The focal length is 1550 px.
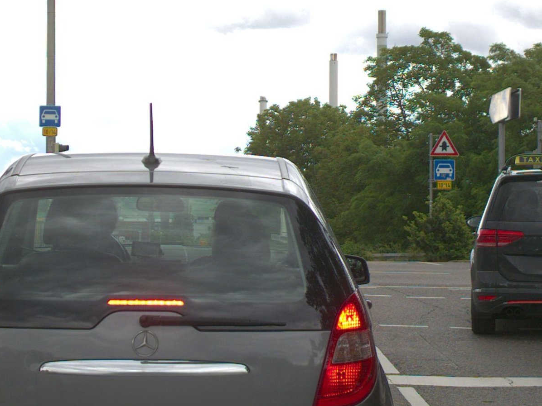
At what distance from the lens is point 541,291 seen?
13902 mm

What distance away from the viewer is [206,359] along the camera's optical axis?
201 inches

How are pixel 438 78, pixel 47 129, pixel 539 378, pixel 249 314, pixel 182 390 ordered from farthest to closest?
pixel 438 78 > pixel 47 129 > pixel 539 378 > pixel 249 314 > pixel 182 390

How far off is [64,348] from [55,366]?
0.07m

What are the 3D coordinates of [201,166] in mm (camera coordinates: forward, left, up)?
(5456, 244, 127)

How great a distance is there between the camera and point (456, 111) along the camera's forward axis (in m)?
61.1

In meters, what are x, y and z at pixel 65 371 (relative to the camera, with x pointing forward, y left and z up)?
(5.07, 0.67, -0.55)

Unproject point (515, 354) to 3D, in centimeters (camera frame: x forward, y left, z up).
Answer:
(1355, -212, -131)

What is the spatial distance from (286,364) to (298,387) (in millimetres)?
83

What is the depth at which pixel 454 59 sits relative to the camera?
241 ft

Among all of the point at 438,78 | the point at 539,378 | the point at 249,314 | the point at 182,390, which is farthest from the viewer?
the point at 438,78

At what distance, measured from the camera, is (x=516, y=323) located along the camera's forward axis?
47.3 ft

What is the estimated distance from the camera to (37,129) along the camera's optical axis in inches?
1707

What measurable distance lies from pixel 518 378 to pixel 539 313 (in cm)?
232

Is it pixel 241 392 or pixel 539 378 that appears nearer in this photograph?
pixel 241 392

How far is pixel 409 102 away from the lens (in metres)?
75.5

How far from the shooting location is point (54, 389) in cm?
508

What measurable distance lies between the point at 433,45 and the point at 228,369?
228ft

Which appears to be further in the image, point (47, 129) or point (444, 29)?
point (444, 29)

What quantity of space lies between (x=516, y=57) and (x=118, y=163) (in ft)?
184

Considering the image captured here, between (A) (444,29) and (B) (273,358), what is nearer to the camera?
(B) (273,358)

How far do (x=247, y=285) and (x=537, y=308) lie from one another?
8.74 metres

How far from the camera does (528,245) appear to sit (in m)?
14.1
